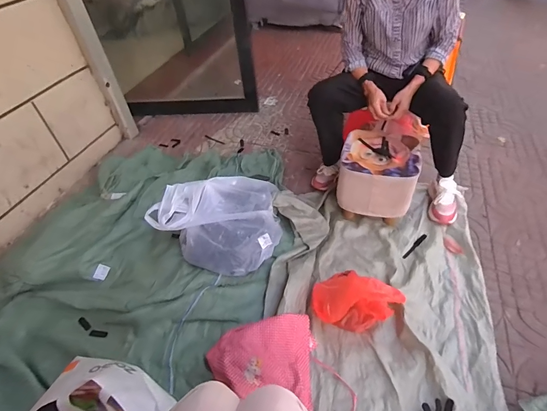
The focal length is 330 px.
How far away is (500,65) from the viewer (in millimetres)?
1991

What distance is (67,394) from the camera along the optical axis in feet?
2.115

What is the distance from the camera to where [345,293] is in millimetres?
868

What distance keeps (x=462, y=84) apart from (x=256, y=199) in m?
1.500

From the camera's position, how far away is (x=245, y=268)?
1.074 metres

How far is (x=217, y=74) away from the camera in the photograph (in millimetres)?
1931

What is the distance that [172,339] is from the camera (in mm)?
946

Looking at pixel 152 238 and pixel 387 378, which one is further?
pixel 152 238

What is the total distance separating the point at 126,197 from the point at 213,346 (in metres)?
0.651

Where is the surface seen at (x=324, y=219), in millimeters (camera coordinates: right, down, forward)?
(180, 49, 1184)

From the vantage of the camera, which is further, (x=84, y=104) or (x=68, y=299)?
(x=84, y=104)

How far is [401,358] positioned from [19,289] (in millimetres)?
1113

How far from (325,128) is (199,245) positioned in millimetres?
601

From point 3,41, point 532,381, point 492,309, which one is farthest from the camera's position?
point 3,41

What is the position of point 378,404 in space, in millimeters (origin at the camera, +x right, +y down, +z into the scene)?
(256, 482, 821)

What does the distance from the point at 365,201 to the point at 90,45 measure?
4.220 feet

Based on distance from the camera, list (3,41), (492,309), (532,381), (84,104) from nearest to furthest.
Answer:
(532,381) → (492,309) → (3,41) → (84,104)

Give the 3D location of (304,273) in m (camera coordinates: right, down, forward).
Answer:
(0.093, 0.207, 1.020)

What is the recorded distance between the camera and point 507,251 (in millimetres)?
1092

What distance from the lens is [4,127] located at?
1.089m

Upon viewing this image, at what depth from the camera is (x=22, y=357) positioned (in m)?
0.865

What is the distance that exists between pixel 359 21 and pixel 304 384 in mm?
1153

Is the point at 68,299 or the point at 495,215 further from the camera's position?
the point at 495,215
